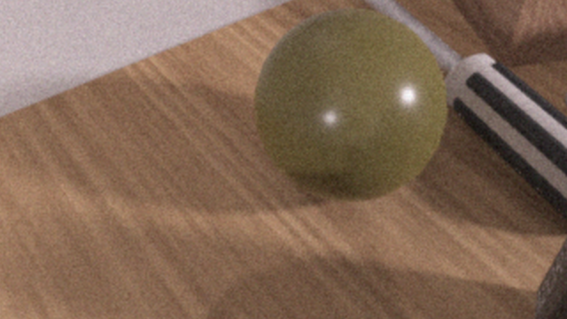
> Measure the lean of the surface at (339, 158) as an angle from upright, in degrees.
13 degrees
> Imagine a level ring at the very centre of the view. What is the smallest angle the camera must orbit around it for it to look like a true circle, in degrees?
43 degrees
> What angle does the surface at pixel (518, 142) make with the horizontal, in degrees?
68 degrees
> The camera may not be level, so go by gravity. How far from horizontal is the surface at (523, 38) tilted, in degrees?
90 degrees
